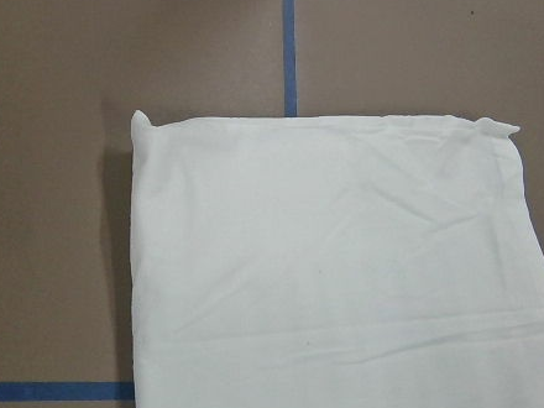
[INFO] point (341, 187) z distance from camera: 424 millimetres.
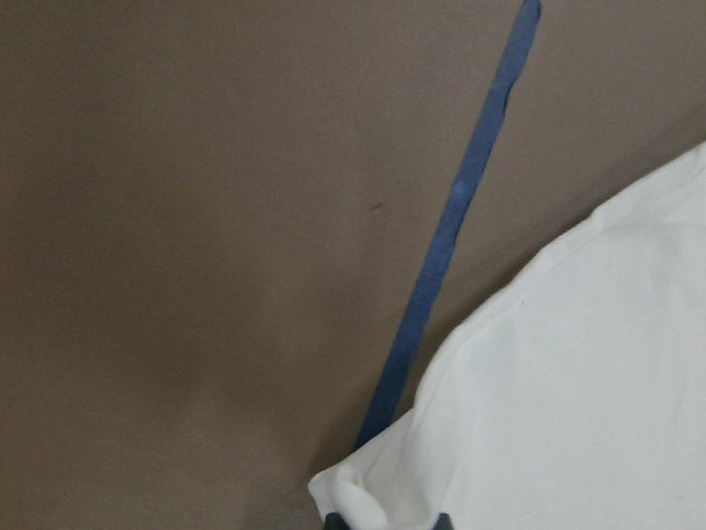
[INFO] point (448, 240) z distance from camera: 185 millimetres.
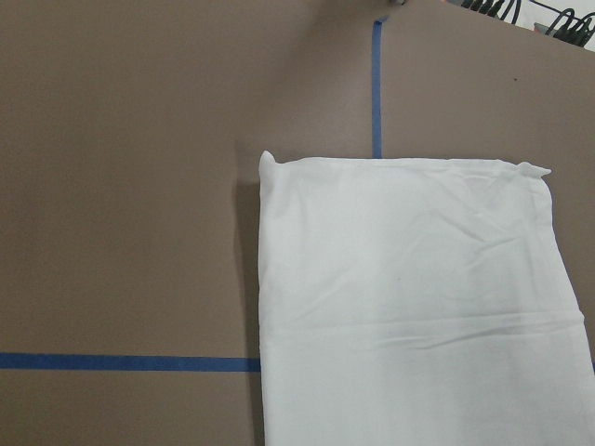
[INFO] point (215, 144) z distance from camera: 359 millimetres.
